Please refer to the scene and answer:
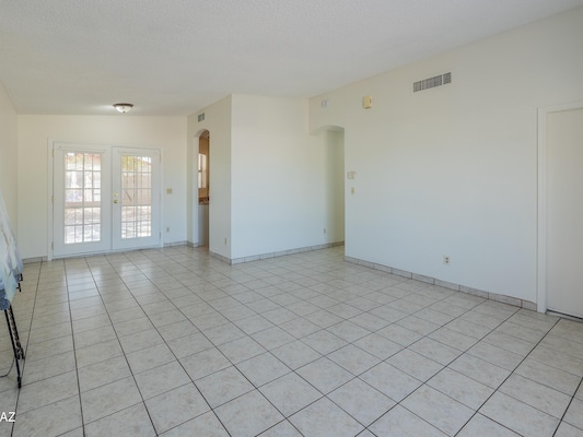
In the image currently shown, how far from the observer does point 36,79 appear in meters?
3.79

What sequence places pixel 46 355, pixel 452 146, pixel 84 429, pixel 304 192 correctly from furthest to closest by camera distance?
1. pixel 304 192
2. pixel 452 146
3. pixel 46 355
4. pixel 84 429

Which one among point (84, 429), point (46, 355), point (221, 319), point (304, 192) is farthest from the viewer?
point (304, 192)

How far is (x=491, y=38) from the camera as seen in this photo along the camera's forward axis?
12.0 ft

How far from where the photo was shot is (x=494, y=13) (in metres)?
3.12

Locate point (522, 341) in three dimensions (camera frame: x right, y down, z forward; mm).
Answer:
(2004, 1073, 2869)

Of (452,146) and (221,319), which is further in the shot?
(452,146)

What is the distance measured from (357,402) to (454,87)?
3769 mm

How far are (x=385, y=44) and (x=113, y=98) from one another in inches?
160

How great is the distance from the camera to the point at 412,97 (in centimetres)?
445

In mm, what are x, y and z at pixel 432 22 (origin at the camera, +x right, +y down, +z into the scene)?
(1387, -1939, 3207)

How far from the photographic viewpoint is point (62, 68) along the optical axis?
356cm

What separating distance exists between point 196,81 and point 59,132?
10.3 feet

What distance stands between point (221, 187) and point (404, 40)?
357 cm

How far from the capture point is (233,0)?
2.58 metres

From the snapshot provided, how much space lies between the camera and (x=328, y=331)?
298 cm

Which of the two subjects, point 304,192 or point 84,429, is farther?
point 304,192

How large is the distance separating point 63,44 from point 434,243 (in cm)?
486

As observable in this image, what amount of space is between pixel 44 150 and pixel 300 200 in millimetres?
4768

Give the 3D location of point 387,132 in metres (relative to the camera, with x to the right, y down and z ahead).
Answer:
(1.43, -1.28, 4.82)

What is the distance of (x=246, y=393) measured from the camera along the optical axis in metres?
2.07

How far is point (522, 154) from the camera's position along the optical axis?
354cm

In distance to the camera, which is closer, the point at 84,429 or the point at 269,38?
the point at 84,429
